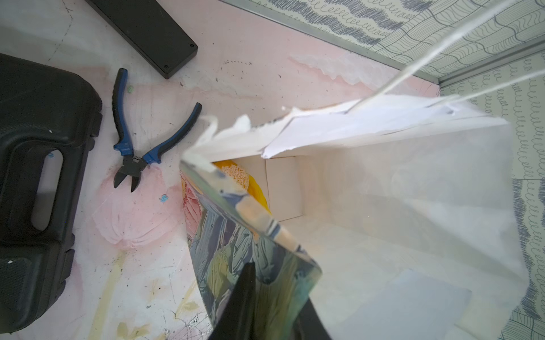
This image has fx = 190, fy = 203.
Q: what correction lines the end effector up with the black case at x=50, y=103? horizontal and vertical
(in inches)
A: 8.3 in to the left; 2.2 in up
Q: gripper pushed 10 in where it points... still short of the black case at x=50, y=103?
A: no
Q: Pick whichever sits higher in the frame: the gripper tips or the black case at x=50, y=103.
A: the black case at x=50, y=103
